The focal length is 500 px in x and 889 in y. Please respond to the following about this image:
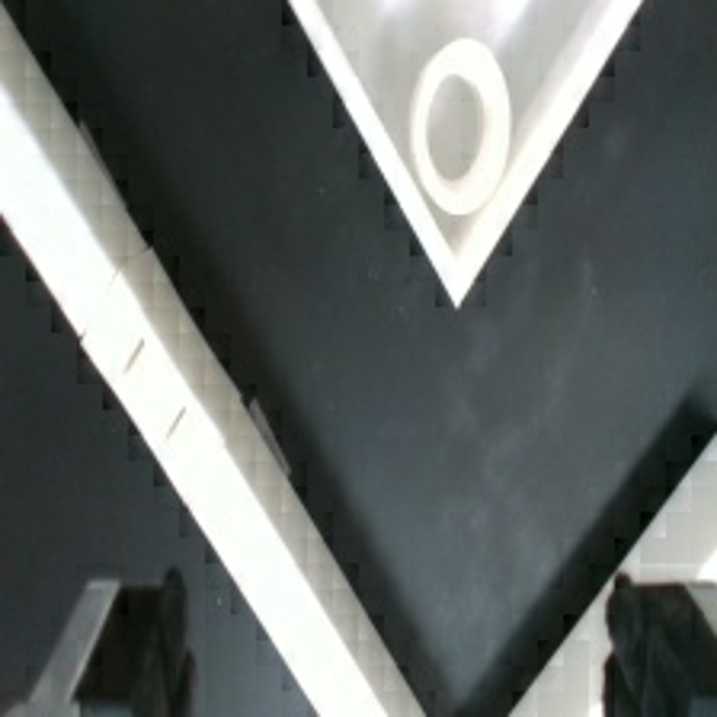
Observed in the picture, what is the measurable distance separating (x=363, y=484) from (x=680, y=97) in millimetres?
156

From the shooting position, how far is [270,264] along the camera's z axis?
0.207 m

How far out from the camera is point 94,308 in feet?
0.585

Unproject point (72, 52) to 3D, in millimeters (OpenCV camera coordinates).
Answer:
(-110, -64, 192)

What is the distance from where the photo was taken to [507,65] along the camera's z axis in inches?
7.63

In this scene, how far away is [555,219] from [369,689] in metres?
0.132

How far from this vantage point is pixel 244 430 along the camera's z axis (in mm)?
207

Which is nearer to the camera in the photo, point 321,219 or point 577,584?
point 321,219

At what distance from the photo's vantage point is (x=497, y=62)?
0.194 meters

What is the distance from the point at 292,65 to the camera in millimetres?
195

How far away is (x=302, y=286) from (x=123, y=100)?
3.10 inches

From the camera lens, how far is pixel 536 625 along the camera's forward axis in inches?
9.25

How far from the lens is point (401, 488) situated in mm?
223

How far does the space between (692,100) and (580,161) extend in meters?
0.046

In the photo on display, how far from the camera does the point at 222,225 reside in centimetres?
20.4

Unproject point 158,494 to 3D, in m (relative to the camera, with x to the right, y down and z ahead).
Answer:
(-0.089, 0.035, 0.220)

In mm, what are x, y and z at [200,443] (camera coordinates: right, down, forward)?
(-61, 19, 187)

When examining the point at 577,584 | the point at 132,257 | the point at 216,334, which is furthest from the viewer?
the point at 577,584

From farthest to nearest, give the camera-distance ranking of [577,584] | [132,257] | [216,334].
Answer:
[577,584], [216,334], [132,257]

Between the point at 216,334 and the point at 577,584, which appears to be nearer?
the point at 216,334

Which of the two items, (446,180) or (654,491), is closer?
(446,180)

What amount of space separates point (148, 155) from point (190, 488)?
0.246 ft

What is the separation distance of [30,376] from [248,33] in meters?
0.121
